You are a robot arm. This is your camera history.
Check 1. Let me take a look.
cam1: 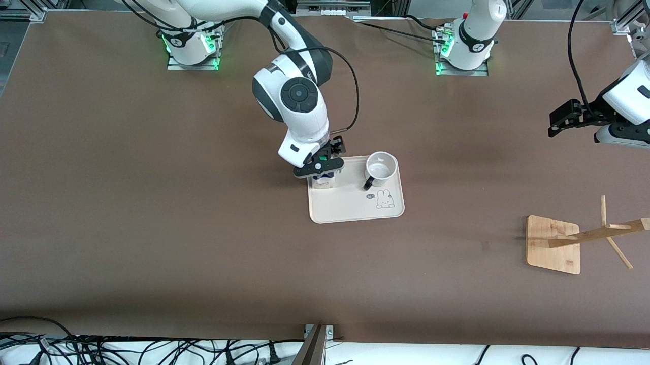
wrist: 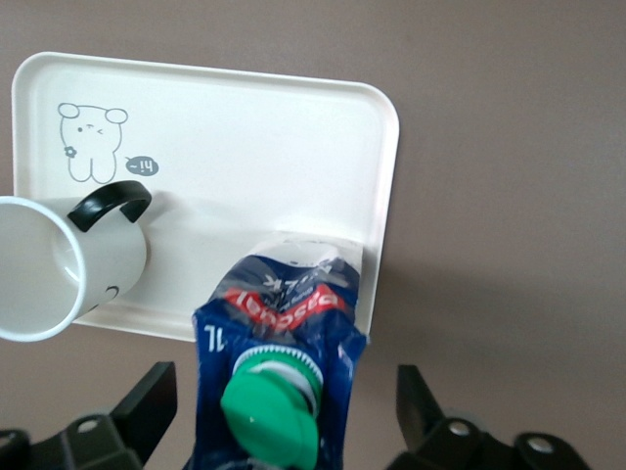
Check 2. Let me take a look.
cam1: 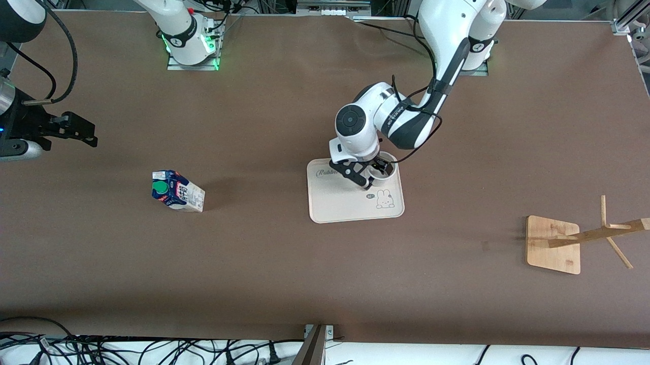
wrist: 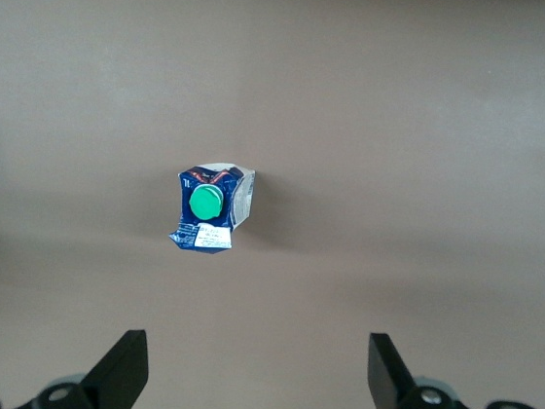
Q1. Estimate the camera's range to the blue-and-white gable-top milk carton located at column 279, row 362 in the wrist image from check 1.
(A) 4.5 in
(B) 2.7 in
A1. A

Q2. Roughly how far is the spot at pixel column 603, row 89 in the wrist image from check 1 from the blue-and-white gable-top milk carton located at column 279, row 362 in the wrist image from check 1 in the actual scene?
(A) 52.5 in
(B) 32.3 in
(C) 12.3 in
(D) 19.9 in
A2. C

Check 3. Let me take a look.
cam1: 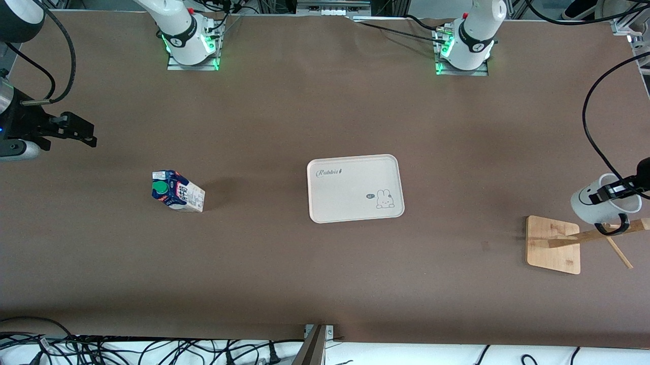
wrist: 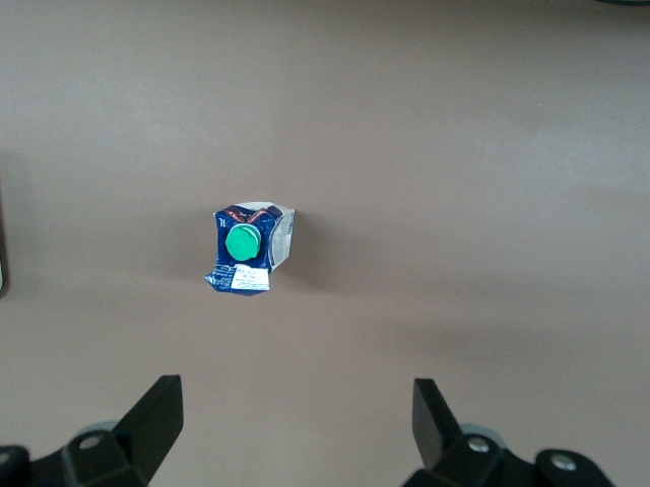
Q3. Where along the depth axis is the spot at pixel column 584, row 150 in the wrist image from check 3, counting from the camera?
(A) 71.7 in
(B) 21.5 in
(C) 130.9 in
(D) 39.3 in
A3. B

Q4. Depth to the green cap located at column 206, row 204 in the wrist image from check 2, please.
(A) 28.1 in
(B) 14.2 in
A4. B

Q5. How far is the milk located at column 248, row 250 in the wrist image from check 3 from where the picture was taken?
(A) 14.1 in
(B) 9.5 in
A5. A

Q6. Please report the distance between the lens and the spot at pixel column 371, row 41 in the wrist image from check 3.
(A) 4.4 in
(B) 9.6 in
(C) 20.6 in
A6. C

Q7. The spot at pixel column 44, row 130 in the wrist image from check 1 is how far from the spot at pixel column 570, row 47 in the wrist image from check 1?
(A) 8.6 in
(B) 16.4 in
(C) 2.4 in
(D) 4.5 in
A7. B

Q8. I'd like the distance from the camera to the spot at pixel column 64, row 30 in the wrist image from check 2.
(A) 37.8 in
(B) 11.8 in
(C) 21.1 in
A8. C

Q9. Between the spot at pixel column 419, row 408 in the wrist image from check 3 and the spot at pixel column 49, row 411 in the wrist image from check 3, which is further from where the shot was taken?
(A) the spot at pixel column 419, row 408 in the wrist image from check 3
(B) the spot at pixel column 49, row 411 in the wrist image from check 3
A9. B

